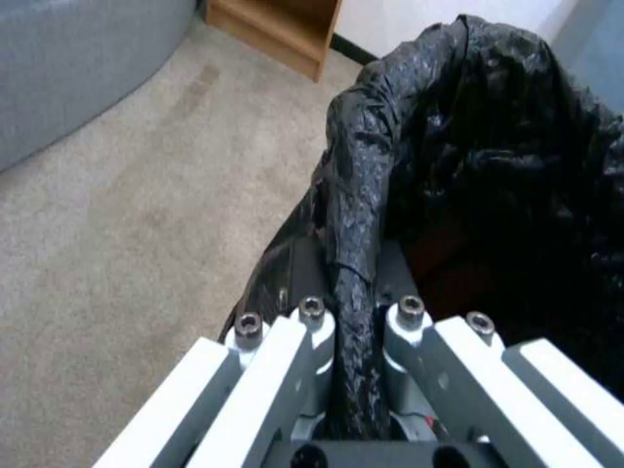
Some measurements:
Prompt: How far is the bin at [494, 156] from me, looking through this camera? Reply in plain English.
Response: 179 mm.

Prompt: Figure out whether the point at [422, 135] or the point at [418, 238] is nearer the camera. Reply in plain English.
Response: I'd say the point at [422, 135].

Prompt: Along the viewing direction, how far away is the point at [468, 109]? Reply in plain English.
Response: Its depth is about 160 mm.

Prompt: How much more distant from the viewpoint is the point at [138, 45] than the point at [372, 286]? Reply in plain English.
Response: 564 mm behind.

